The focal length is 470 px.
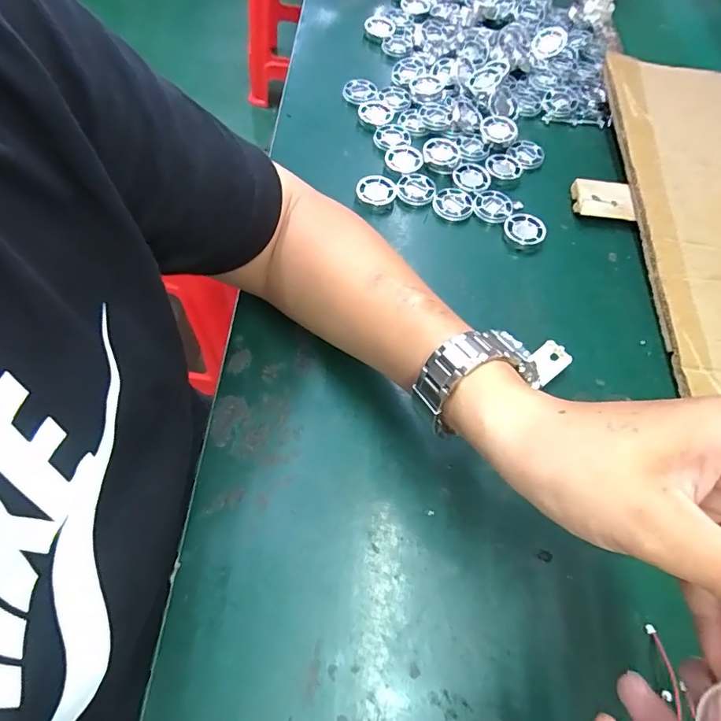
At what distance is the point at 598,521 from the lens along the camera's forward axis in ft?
0.595

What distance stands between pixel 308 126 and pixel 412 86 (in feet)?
0.426

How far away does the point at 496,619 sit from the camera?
304mm

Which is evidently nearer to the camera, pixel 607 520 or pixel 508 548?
pixel 607 520

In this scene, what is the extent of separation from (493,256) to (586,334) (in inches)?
4.42

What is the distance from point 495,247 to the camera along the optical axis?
0.457 metres

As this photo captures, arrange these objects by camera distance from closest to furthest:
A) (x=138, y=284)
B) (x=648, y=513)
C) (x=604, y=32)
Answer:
1. (x=648, y=513)
2. (x=138, y=284)
3. (x=604, y=32)

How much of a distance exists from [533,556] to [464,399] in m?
0.162

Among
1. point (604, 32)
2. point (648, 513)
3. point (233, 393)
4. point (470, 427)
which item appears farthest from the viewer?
point (604, 32)

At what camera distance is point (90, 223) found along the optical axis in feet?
0.722

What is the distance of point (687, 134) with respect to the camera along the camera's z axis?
502mm

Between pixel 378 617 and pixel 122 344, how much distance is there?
8.88 inches

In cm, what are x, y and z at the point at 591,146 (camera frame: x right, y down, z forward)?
(26.5, -24.5, 54.0)

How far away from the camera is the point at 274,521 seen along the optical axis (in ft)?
1.067

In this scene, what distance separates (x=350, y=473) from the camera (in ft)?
1.119

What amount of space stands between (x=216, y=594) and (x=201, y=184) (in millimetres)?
251

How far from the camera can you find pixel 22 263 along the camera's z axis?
0.193 metres

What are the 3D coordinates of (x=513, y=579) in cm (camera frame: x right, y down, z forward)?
(10.3, 14.7, 31.5)

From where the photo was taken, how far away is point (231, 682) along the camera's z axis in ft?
0.914

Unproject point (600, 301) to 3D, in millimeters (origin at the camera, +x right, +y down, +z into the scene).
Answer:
(218, -53, 427)

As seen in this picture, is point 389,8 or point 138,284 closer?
point 138,284

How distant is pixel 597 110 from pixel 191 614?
644mm

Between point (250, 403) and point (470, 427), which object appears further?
point (250, 403)
